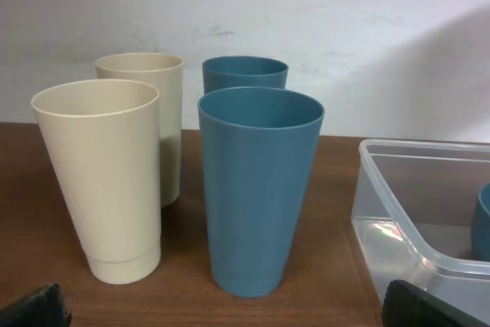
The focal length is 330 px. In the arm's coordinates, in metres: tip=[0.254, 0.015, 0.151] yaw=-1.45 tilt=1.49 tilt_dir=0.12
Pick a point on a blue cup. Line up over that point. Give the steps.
Blue cup: at (251, 218)
Spot straight below the gripper: below the image
Offset right in the image: about 0.020 m
Offset up in the image: about 0.130 m
Image right, in the arm's axes = (cos(yaw), sin(yaw)) = (cos(-1.45), sin(-1.45)) = (0.121, -0.993)
Image up, in the arm's axes = (-sin(yaw), cos(yaw)) = (0.993, 0.121)
Move = offset right * image right + offset up * image up = 0.020 * (0.121, -0.993) + 0.130 * (0.993, 0.121) = (0.132, -0.004) m
New position = tip + move = (0.254, 0.015) + (0.132, -0.004) = (0.386, 0.011) m
Distance to move = sqrt(0.132^2 + (-0.004)^2) = 0.132 m
Lined up to begin with (within 0.02 m)? 0.132 >= 0.02, so no
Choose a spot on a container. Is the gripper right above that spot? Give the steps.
Container: at (424, 178)
Spot straight below the gripper: below the image
Offset right in the image: about 0.221 m
Offset up in the image: about 0.251 m
Image right, in the arm's axes = (cos(yaw), sin(yaw)) = (cos(-1.45), sin(-1.45)) = (0.121, -0.993)
Image up, in the arm's axes = (-sin(yaw), cos(yaw)) = (0.993, 0.121)
Move = offset right * image right + offset up * image up = 0.221 * (0.121, -0.993) + 0.251 * (0.993, 0.121) = (0.276, -0.189) m
New position = tip + move = (0.254, 0.015) + (0.276, -0.189) = (0.530, -0.174) m
Distance to move = sqrt(0.276^2 + (-0.189)^2) = 0.335 m
Lined up (within 0.02 m)? 0.335 >= 0.02, so no
